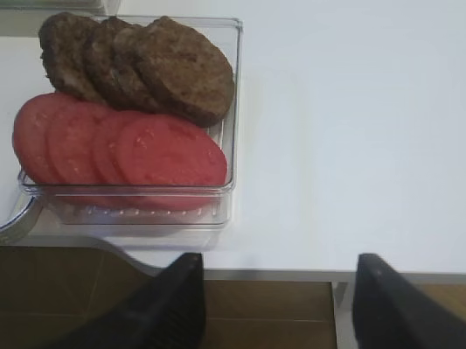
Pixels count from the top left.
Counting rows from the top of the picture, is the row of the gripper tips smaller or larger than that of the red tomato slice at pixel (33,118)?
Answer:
larger
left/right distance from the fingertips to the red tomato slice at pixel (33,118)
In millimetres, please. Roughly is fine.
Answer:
157 mm left
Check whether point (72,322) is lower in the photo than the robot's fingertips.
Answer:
yes
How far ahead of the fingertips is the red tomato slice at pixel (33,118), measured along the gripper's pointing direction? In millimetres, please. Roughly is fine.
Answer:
170 mm
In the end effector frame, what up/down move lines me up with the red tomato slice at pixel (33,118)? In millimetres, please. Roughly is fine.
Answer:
13 mm up
